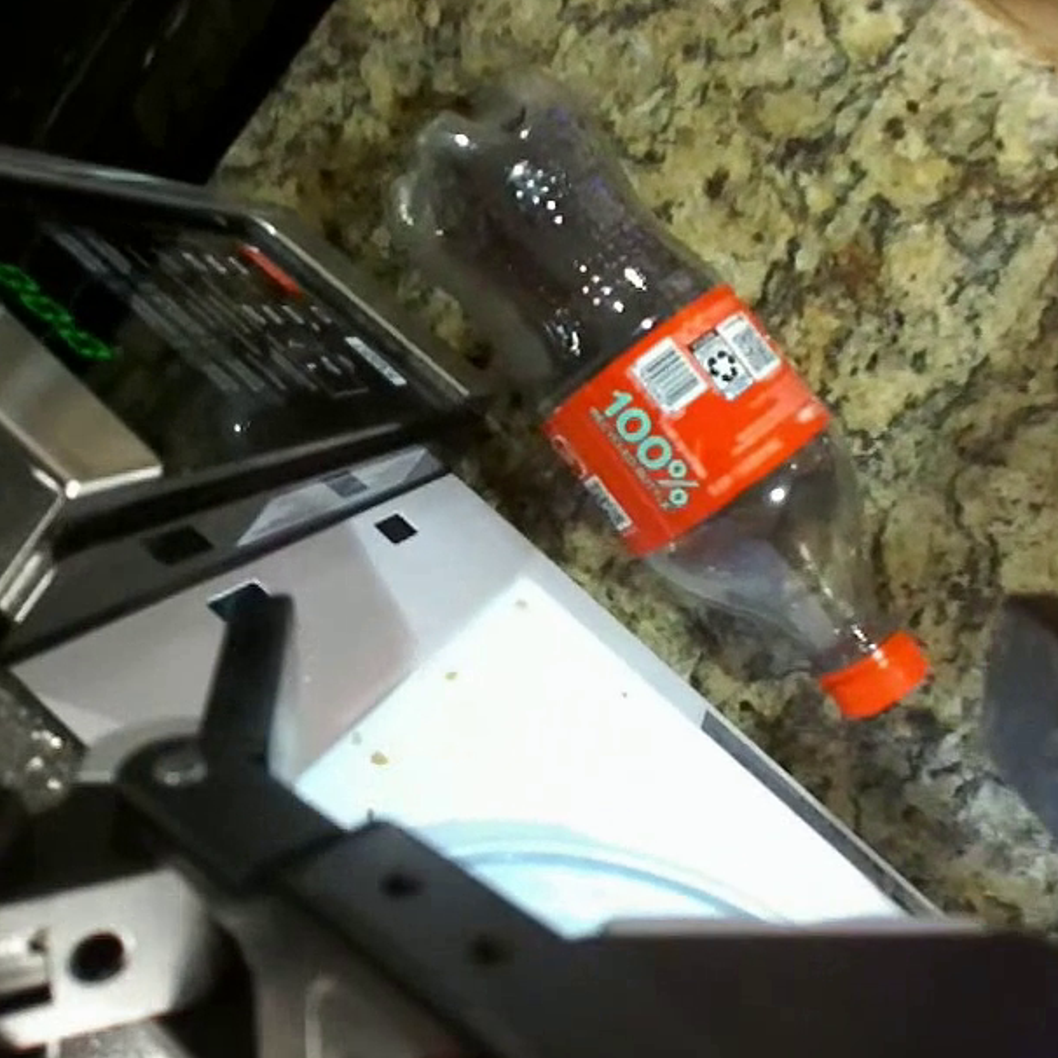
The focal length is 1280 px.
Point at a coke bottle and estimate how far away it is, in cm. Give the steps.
Pixel: (692, 416)
Opposite edges: (443, 113), (899, 698)
Size in pixels = sqrt((899 - 443)^2 + (698 - 113)^2) = 742 px
Real size: about 22.0 cm
Depth = focal length * real size / size in pixels = 1280 * 22.0 / 742 = 38.0 cm
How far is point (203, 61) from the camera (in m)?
0.427
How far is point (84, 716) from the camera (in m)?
0.195
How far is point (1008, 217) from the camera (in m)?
0.395
